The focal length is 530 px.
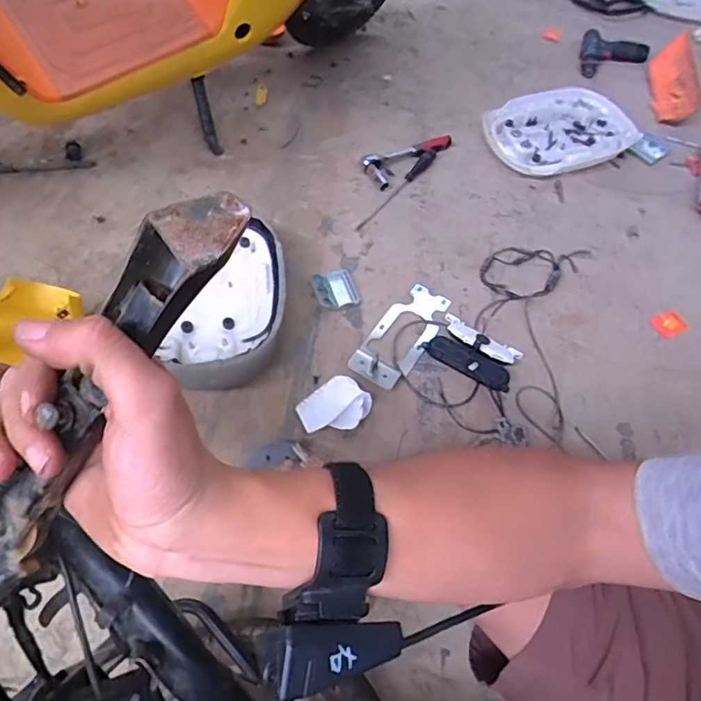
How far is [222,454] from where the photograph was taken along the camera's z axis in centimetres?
83.0

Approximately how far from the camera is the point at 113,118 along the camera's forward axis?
1265 mm

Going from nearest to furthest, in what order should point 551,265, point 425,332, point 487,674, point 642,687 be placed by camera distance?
point 642,687 < point 487,674 < point 425,332 < point 551,265

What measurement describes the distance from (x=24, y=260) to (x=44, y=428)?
97.3 cm

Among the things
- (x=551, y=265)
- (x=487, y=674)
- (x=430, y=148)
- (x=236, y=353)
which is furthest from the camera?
(x=430, y=148)

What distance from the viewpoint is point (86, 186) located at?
3.774 ft

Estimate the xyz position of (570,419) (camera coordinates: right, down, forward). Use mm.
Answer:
(385, 121, 919)

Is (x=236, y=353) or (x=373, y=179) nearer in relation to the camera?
(x=236, y=353)

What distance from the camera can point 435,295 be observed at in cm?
105.9

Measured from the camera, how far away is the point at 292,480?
250 millimetres

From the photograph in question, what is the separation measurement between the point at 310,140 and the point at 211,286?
1.944 ft

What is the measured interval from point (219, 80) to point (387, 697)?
1354 mm

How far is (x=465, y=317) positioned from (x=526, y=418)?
0.228 metres

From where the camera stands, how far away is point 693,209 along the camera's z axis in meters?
1.273

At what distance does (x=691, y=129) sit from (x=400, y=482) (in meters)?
1.659

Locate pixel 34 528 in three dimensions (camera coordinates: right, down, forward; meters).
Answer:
(-0.152, 0.086, 0.252)

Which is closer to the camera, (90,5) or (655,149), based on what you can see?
(90,5)

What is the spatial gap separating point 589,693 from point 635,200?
4.124 ft

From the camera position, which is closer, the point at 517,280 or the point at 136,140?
the point at 517,280

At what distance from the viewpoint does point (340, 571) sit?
245 millimetres

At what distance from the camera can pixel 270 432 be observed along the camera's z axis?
859mm

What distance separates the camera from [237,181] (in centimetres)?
118.6

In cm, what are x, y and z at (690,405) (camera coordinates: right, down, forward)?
(62.1, 10.0, 95.9)
